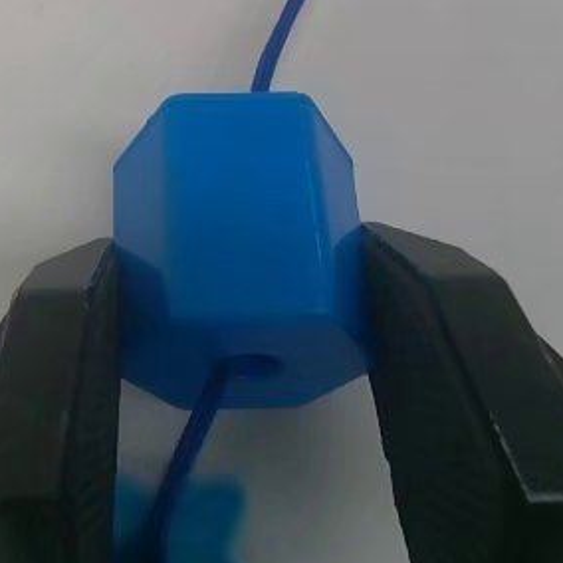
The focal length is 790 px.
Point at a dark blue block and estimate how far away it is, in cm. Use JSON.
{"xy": [234, 187], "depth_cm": 9.0}
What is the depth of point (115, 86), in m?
0.121
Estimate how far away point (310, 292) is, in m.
0.083
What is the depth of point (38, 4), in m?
0.127
